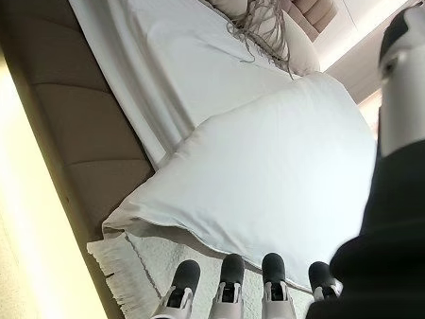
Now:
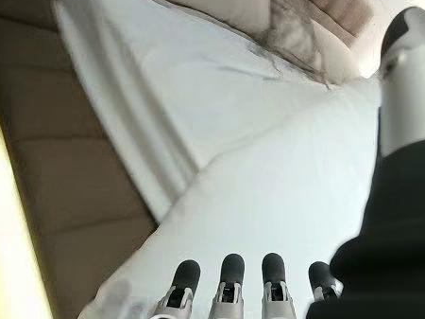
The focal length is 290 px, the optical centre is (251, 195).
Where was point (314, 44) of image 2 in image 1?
[282, 34]
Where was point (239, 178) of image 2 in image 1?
[226, 137]
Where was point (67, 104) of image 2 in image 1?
[74, 57]
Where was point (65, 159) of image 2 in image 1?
[78, 105]
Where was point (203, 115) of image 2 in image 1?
[195, 85]
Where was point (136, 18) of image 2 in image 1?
out of view
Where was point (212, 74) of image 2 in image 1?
[201, 50]
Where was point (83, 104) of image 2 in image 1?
[88, 59]
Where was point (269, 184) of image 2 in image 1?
[247, 144]
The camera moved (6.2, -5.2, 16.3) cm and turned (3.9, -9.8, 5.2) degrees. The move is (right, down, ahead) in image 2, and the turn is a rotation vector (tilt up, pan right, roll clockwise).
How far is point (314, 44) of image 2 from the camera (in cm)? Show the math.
Match in image 1: (282, 34)
Lens distortion: small
Without the rotation = (282, 34) rotated by (-3.9, 9.8, -5.2) degrees = (318, 50)
Disparity in y = 50 - 44 = 6 px, too small to triangulate
Depth ~ 129.0 cm
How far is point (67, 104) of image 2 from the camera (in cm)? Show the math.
Match in image 1: (74, 57)
Lens distortion: small
Without the rotation = (74, 57) rotated by (-3.9, 9.8, -5.2) degrees = (130, 103)
Disparity in x = 130 - 67 = 63 px
Pixels from centre = 130 - 251 = -121 px
Depth = (focal length * move right - pixels from centre * move ahead) / disparity = (290 * 6.2 - (-121) * 16.3) / 63 = (1798 - (-1972.3)) / 63 = 3770.3 / 63 = 59.8 cm
